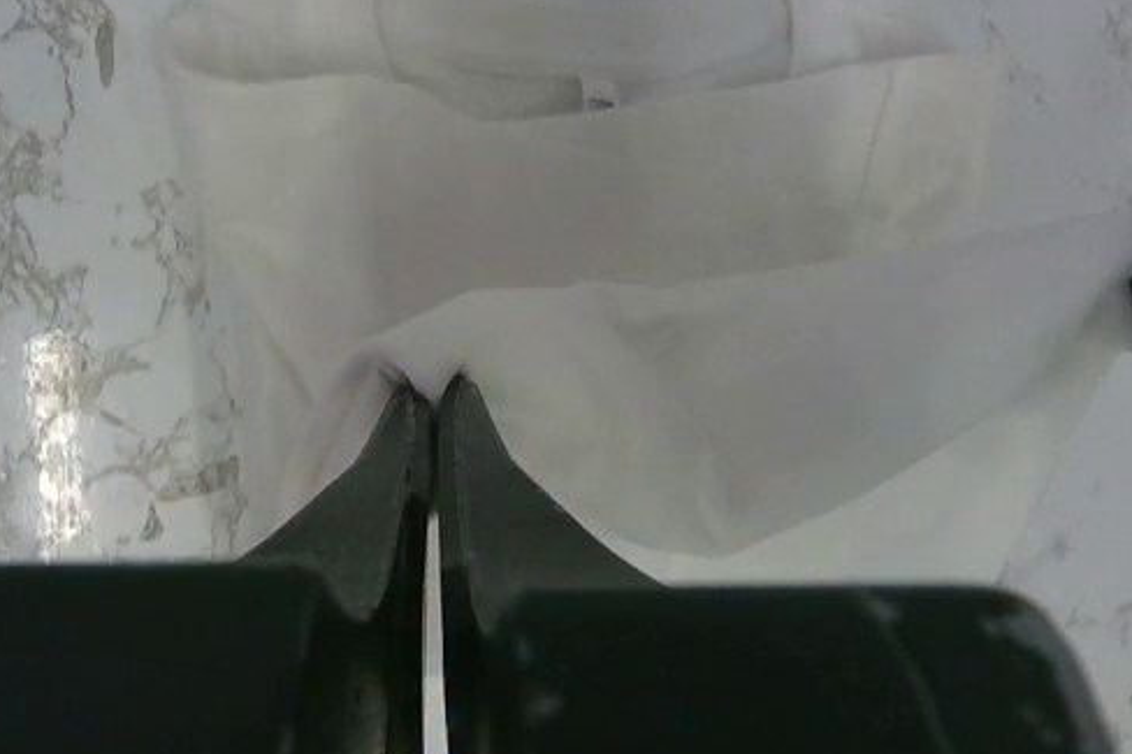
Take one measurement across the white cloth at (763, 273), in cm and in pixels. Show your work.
Real size ≈ 23.6 cm
Opposite edges: (210, 254), (1118, 286)
Size in pixels = sqrt((1118 - 210)^2 + (286 - 254)^2) = 909 px
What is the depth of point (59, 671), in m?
0.032
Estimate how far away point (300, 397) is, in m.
0.291
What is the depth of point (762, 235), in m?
0.319
